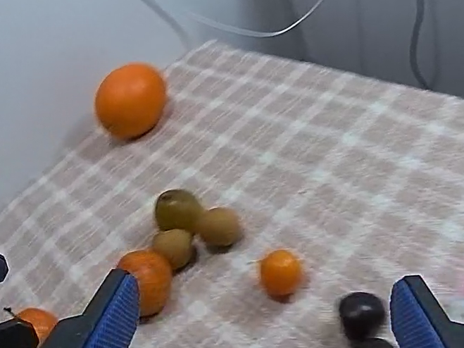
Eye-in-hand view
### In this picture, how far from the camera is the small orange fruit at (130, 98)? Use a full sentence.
Seen from the camera, the small orange fruit at (130, 98) lies at a depth of 0.370 metres.

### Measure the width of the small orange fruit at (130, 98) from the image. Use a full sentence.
The real-world width of the small orange fruit at (130, 98) is close to 0.072 metres.

